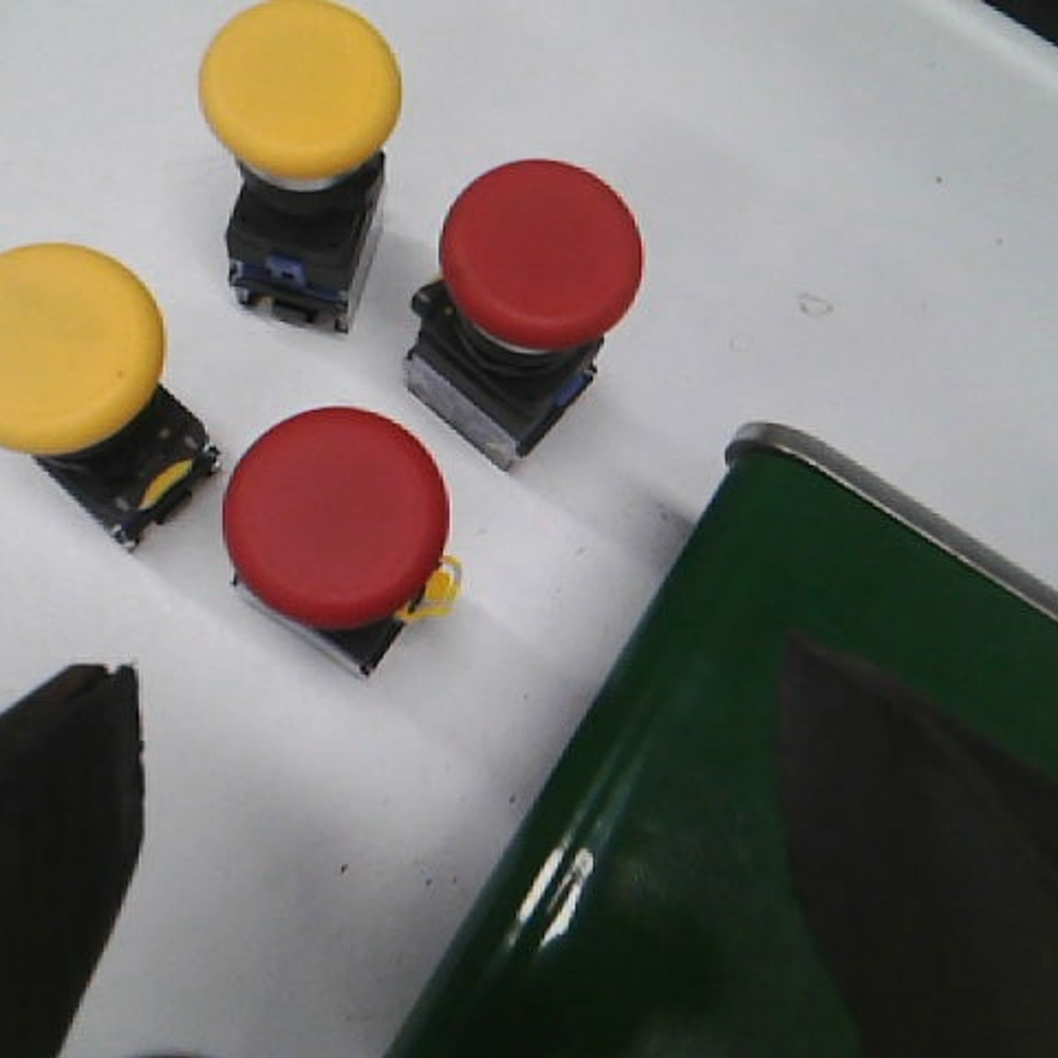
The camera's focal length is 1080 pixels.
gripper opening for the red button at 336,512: 3.8 cm
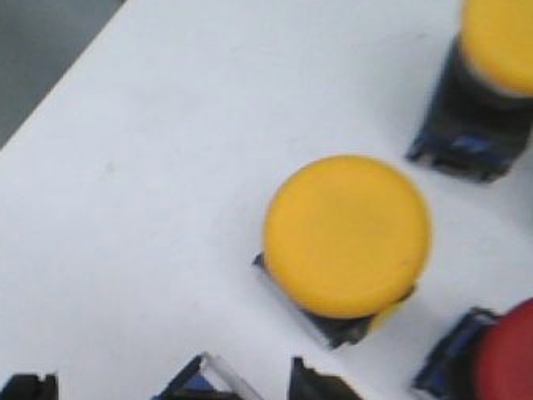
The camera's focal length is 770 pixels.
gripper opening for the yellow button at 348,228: 3.7 cm
